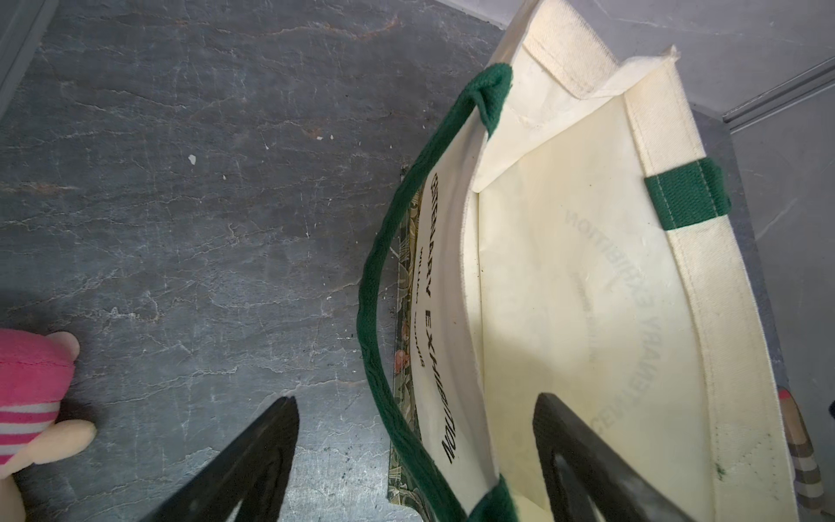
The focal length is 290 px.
L/R of the canvas bag at [581, 289] w.r.t. gripper = right
jaw tips to the canvas bag at [581, 289] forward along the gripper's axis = 5.5 inches
